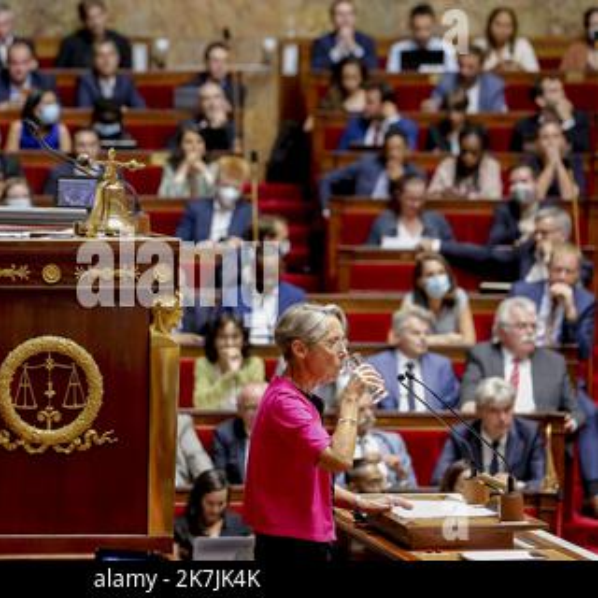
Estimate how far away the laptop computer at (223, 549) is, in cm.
1145.3
